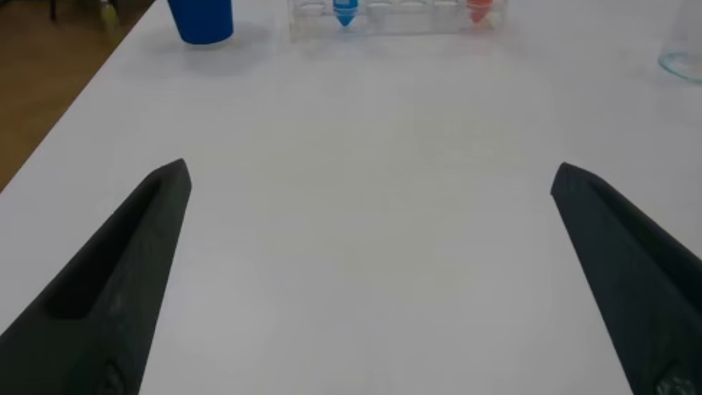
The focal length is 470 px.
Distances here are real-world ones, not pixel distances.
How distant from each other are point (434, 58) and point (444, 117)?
0.361ft

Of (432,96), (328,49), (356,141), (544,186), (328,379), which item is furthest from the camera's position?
(328,49)

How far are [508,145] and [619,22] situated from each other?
0.305 metres

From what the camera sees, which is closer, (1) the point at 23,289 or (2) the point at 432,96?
(1) the point at 23,289

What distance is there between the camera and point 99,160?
357mm

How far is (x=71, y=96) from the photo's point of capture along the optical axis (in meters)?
1.830

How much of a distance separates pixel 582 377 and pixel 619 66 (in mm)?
354

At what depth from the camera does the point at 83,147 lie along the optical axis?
0.370 m

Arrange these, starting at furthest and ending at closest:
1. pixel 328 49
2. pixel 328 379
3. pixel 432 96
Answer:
pixel 328 49 → pixel 432 96 → pixel 328 379

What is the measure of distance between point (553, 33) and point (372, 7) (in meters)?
0.204

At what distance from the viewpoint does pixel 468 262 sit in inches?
11.15

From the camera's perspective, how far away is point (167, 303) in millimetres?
260

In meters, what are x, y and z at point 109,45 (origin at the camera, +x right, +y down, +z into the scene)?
(-1.168, -0.737, 2.188)

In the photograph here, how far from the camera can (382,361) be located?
9.27 inches

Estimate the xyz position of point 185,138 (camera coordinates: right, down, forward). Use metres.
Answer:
(-0.136, -0.049, 0.378)

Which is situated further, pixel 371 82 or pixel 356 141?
pixel 371 82

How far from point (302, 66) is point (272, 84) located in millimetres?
45

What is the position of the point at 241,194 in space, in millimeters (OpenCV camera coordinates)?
(-78, -2, 328)

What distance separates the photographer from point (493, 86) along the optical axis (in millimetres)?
437

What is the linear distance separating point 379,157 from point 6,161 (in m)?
1.670

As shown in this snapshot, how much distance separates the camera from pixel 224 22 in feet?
1.621

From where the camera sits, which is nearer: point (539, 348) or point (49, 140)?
point (539, 348)

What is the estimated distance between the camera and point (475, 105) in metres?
0.414
